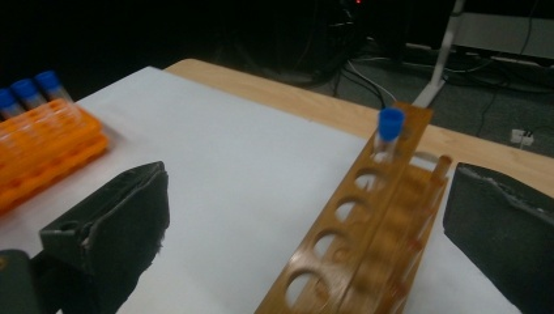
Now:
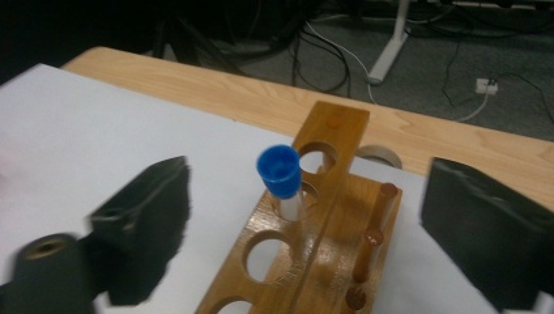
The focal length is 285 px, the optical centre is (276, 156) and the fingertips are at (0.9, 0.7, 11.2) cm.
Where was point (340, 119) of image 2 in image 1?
[413, 111]
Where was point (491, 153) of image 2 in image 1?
[522, 167]
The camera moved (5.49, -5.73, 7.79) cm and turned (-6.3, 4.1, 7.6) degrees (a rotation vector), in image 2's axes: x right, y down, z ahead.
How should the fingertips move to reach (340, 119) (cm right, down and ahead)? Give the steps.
Match in image 1: (413, 111)
Lens distortion: small
With the camera's turn undone = (413, 111) rotated by (6.3, -4.1, -7.6) degrees = (383, 64)
Parallax in y = 64 - 119 = -55 px
Pixels from centre = 64 - 156 = -92 px
Depth = (focal length * move down - pixels from centre * move ahead) / parallax = (285 * (-5.73) - (-92) * 7.79) / (-55) = (-1633.05 - (-716.68)) / (-55) = -916.37 / (-55) = 16.7 cm
Right of the camera = (x - centre x) * depth / focal length = (340 - 276) * 16.7 / 285 = 3.8 cm
Down from the camera = (y - centre y) * depth / focal length = (119 - 156) * 16.7 / 285 = -2.2 cm
Offset = (right, down, depth) - fingertips = (3.8, -2.2, 16.7) - (0.9, 0.7, 11.2) = (2.9, -2.9, 5.5) cm
If I closed now, would that point be between the fingertips? no
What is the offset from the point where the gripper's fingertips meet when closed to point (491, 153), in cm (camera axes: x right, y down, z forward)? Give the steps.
Match in image 1: (522, 167)
Lens distortion: small
With the camera's turn undone = (522, 167) rotated by (6.3, -4.1, -7.6) degrees = (487, 106)
Parallax in y = 106 - 153 = -47 px
Pixels from centre = 106 - 156 = -50 px
Depth = (focal length * move down - pixels from centre * move ahead) / parallax = (285 * (-5.73) - (-50) * 7.79) / (-47) = (-1633.05 - (-389.5)) / (-47) = -1243.55 / (-47) = 26.5 cm
Right of the camera ~ 20.3 cm
Down from the camera ~ -0.3 cm
Offset = (right, down, depth) - fingertips = (20.3, -0.3, 26.5) - (0.9, 0.7, 11.2) = (19.4, -1.0, 15.3) cm
If I closed now, would that point be between the fingertips? no
